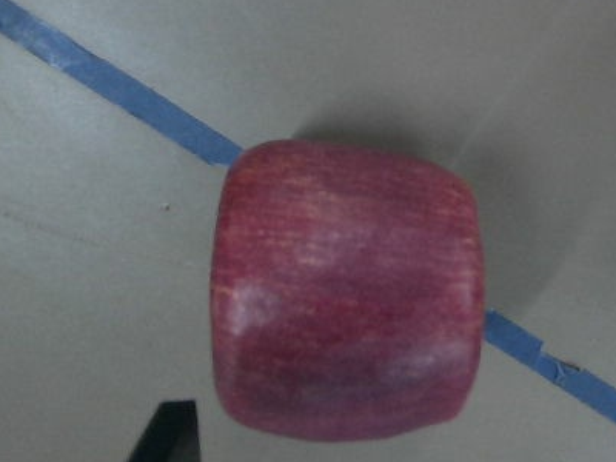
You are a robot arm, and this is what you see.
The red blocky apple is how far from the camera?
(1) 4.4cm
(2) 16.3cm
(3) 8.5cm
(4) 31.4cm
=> 2
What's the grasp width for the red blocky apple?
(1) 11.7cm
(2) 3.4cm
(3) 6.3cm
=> 3
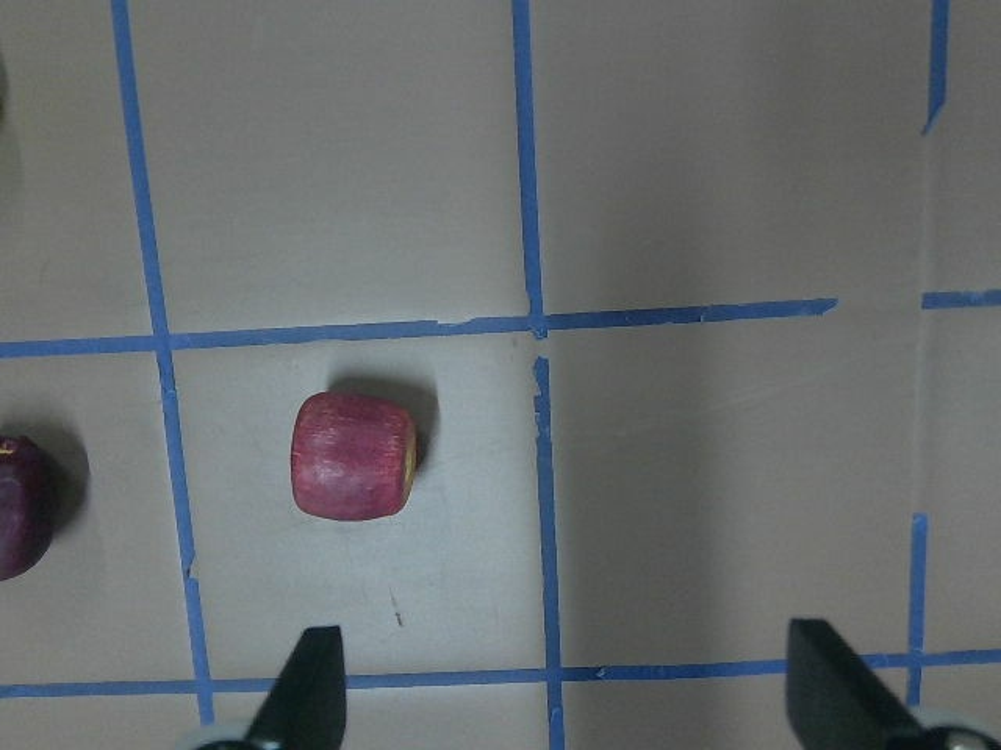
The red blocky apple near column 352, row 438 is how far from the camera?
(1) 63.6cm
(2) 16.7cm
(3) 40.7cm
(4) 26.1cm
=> 3
